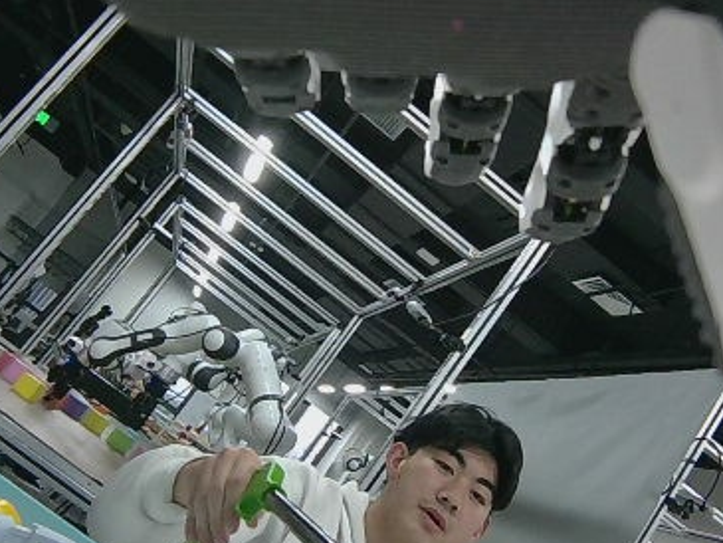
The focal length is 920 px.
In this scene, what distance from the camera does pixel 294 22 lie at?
97 millimetres

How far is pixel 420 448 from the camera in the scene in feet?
3.739

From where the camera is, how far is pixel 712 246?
77 mm

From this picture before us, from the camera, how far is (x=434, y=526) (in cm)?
110.1

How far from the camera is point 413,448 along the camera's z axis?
3.772 feet

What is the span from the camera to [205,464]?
92.2 cm

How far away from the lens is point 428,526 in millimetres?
1100

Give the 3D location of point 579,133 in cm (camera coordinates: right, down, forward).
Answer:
(4.2, -2.6, 17.6)

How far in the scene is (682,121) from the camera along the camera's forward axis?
0.257 feet

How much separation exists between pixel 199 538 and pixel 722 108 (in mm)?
879

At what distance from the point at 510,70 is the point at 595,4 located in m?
0.014

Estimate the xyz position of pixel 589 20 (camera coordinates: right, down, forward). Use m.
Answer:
(0.023, -0.025, 0.092)

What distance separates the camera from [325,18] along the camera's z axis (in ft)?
0.312

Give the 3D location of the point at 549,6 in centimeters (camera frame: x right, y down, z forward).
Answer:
(1.9, -2.6, 9.0)
